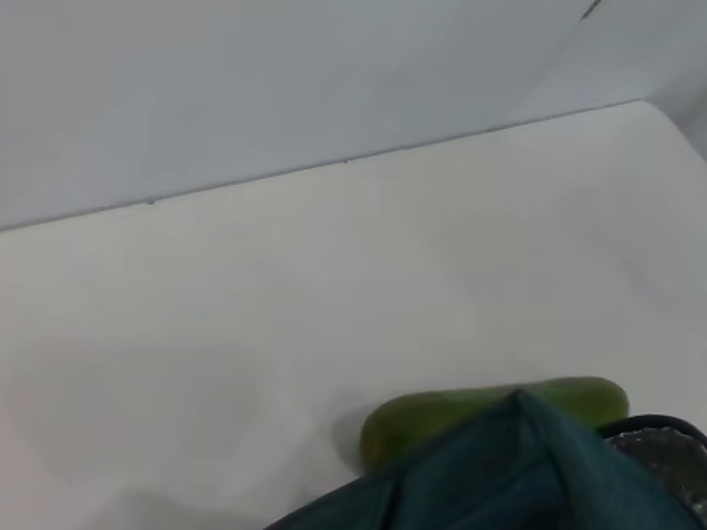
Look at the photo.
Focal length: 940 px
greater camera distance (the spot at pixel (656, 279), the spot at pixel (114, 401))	the spot at pixel (656, 279)
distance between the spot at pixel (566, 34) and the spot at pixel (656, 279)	18.5 centimeters
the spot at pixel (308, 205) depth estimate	52.1 centimeters
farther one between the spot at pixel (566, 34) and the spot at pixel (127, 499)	the spot at pixel (566, 34)
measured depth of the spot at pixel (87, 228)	44.0 centimeters
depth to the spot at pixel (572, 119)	72.1 centimeters
